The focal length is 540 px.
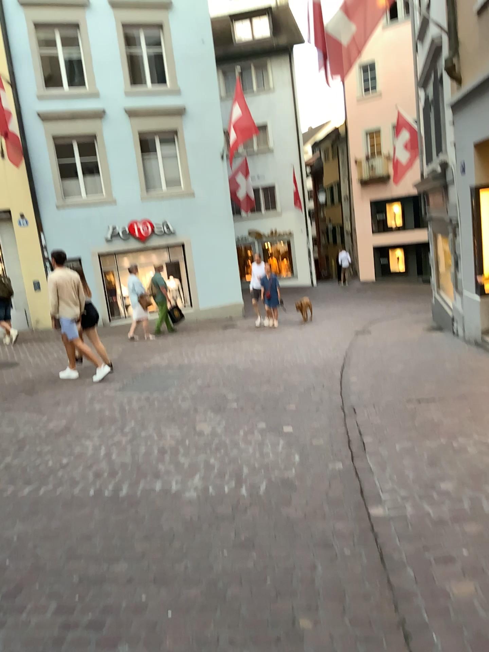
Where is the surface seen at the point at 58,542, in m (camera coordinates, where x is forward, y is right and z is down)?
(2.86, -0.97, 1.18)

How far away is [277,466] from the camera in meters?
3.78

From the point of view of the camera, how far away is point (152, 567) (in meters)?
2.57

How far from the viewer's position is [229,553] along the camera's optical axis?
2670 mm

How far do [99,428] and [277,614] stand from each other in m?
3.02

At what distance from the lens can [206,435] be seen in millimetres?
4527

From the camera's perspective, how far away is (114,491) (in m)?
3.46

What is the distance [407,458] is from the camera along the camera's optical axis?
3.74m

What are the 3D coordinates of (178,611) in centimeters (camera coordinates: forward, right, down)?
(223, -27, 120)

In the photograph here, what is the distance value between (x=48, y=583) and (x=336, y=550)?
136 centimetres

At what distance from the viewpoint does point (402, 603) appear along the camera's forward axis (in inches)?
86.7

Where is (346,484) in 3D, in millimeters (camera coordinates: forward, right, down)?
(3422, 650, 1042)

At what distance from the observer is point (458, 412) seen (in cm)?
461

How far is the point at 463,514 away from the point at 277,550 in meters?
1.02

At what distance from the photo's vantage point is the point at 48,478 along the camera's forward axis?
3725 mm
